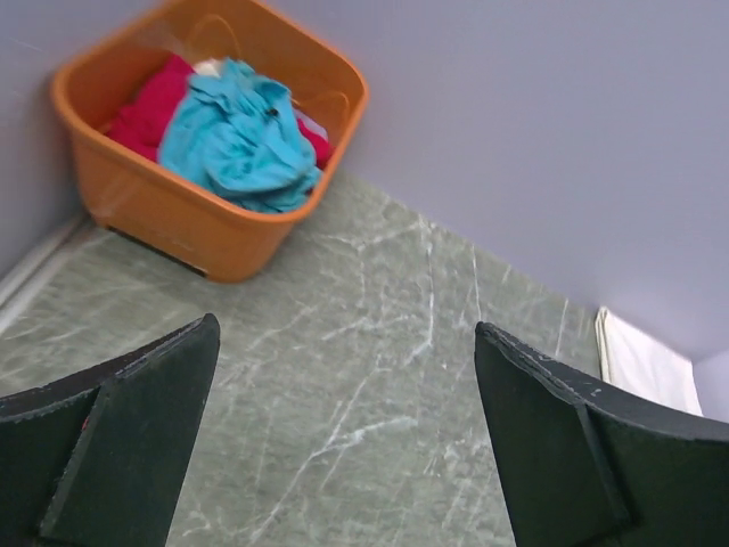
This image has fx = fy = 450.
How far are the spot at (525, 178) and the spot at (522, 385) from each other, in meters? Around 0.705 meters
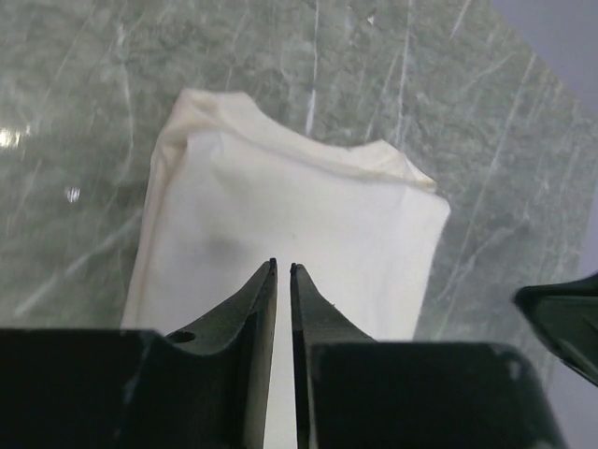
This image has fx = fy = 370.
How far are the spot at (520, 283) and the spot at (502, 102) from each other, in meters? Around 0.262 meters
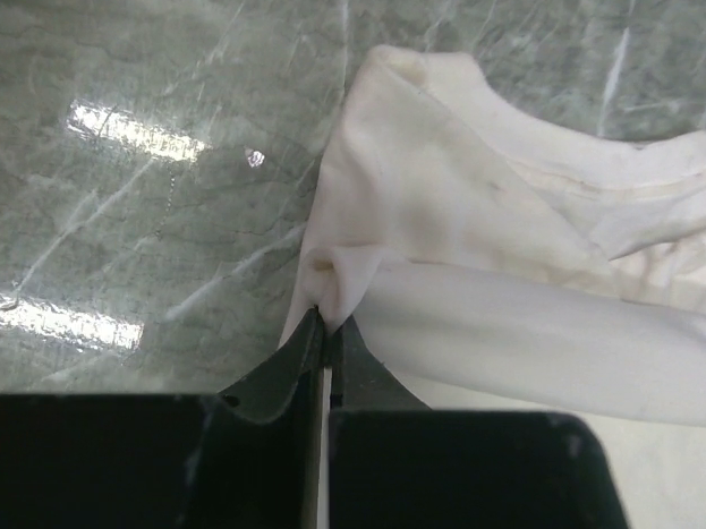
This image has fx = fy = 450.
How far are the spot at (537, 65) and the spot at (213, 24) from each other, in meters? Around 0.130 meters
